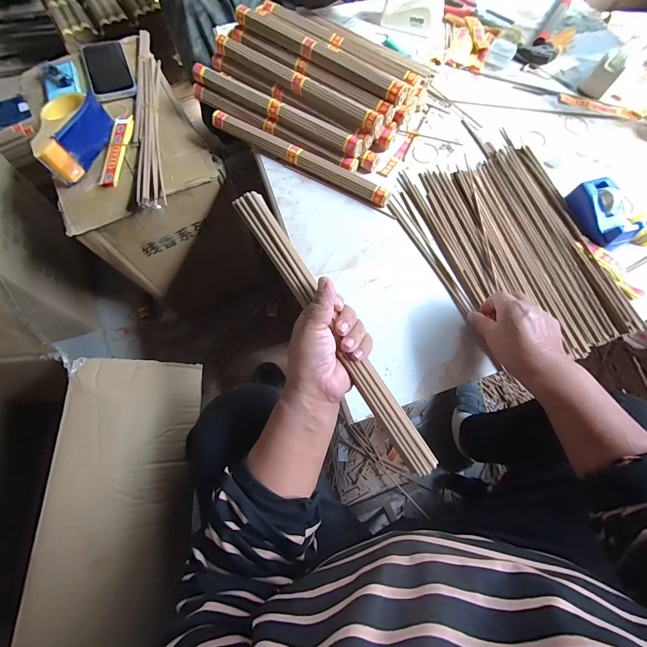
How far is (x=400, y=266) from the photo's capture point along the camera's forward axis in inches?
17.36

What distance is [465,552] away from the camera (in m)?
0.220

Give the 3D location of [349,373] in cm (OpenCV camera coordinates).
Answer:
(2.5, 4.8, 29.4)

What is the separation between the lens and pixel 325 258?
0.443m

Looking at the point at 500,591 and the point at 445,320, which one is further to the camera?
the point at 445,320

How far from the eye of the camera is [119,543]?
0.362m

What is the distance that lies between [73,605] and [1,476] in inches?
20.68

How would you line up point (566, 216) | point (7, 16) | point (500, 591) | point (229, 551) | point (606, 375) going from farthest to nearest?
1. point (7, 16)
2. point (606, 375)
3. point (566, 216)
4. point (229, 551)
5. point (500, 591)

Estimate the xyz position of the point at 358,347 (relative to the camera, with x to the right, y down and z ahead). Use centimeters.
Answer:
(3.2, 2.3, 28.7)

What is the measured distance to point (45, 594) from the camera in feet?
1.050

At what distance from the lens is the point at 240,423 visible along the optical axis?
34.2 centimetres

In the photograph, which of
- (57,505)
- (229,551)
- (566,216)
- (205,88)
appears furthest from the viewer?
(205,88)

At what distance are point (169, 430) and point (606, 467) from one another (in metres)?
0.479

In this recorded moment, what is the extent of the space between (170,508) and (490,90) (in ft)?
2.818

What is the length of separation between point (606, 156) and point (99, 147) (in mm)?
852

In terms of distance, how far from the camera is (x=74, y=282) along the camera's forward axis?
78.9cm

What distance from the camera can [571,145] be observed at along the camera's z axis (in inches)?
20.56

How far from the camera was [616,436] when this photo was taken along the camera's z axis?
0.265m

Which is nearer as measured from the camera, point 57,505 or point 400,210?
point 57,505

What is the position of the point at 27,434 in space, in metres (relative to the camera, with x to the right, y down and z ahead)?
(-0.665, 0.249, 0.694)

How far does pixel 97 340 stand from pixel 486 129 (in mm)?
1011

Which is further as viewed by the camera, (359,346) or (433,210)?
(433,210)

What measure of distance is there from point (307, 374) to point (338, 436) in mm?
537
